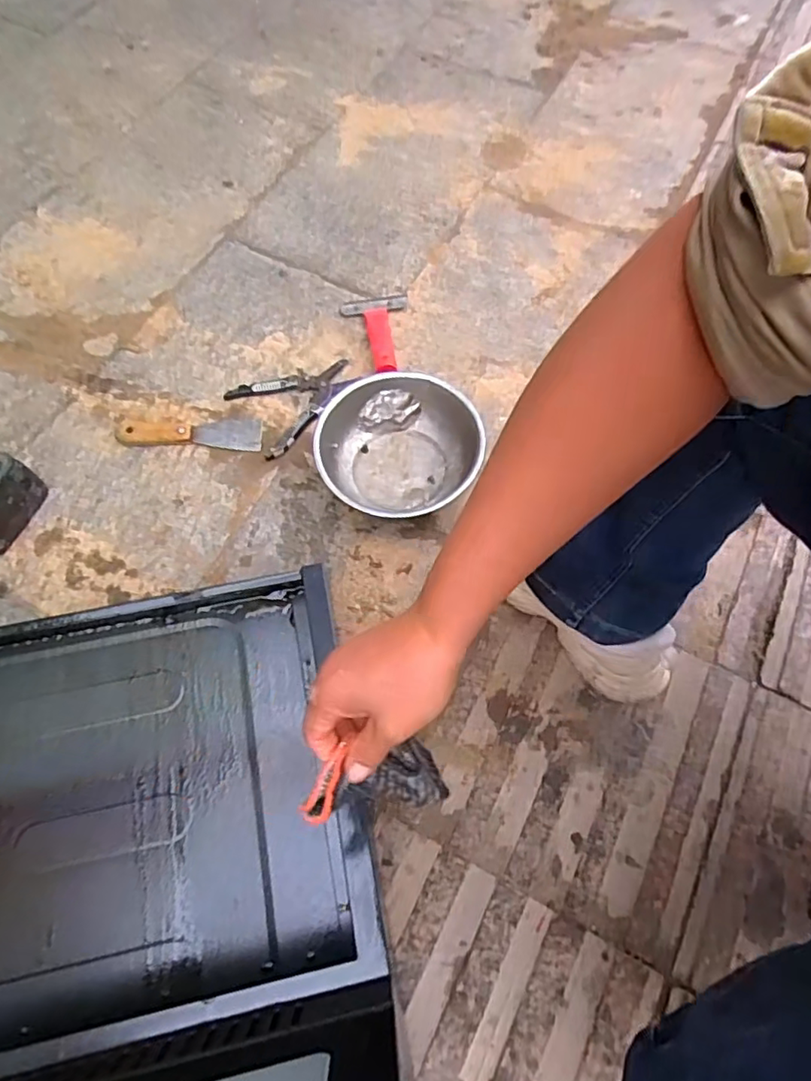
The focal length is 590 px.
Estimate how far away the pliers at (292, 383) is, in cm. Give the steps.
Edges: (224, 399), (347, 360)
True size across the view ≈ 17.6 cm
Apparent size = sqrt((347 - 224)^2 + (399 - 360)^2) = 129 px
Distance from the camera = focal length * true size / apparent size = 590 * 17.6 / 129 = 80.5 cm
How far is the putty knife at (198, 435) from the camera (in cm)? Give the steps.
Edges: (115, 435), (262, 435)
True size across the view ≈ 19.5 cm
Apparent size = 262 - 115 = 147 px
Distance from the camera = focal length * true size / apparent size = 590 * 19.5 / 147 = 78.3 cm
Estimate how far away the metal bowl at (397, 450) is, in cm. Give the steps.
Edges: (312, 444), (486, 444)
True size across the view ≈ 21.4 cm
Apparent size = 486 - 312 = 174 px
Distance from the camera = focal length * true size / apparent size = 590 * 21.4 / 174 = 72.6 cm
